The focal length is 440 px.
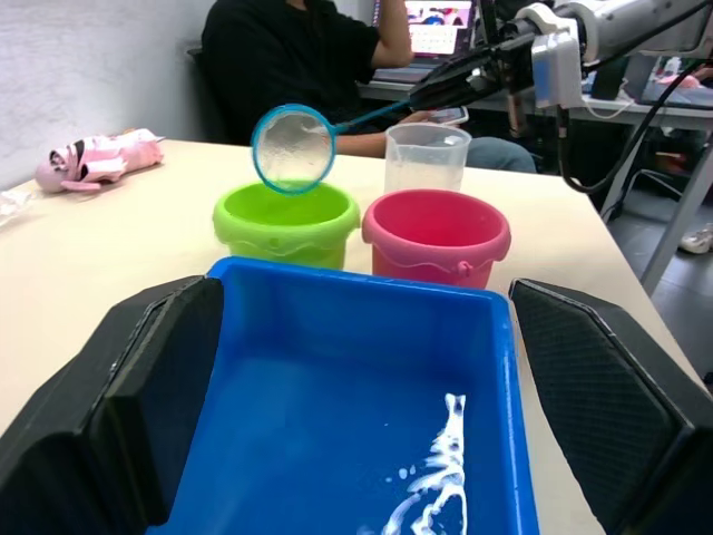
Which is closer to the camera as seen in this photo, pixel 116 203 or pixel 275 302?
pixel 275 302

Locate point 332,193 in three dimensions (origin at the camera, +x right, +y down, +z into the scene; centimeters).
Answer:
(-1.8, -6.9, 40.5)

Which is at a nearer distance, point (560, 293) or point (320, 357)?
point (560, 293)

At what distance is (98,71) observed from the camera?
76.4 cm

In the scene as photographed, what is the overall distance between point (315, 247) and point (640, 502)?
0.306m

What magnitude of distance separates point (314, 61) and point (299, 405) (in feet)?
3.090

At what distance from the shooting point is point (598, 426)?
0.069 metres

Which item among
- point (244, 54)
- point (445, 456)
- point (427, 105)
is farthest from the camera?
point (244, 54)

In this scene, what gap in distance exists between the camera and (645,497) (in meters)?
0.061

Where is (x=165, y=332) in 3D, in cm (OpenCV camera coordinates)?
(-2.9, 1.0, 6.8)

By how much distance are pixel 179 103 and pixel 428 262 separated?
0.834 meters

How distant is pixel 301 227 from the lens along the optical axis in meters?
0.350

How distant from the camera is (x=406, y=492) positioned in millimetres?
243

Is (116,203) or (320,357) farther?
(116,203)

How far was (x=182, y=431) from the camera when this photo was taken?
7.4cm

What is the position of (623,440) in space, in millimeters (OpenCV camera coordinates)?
(40, 26, 64)

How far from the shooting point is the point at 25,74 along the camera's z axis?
658 millimetres

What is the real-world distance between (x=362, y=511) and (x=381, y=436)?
48 millimetres

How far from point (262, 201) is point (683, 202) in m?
1.257

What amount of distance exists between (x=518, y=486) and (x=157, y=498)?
6.39 inches

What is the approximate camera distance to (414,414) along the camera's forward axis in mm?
290

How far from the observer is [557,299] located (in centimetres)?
8.4

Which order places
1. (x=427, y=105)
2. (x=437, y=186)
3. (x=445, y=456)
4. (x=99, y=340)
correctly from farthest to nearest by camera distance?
1. (x=437, y=186)
2. (x=427, y=105)
3. (x=445, y=456)
4. (x=99, y=340)
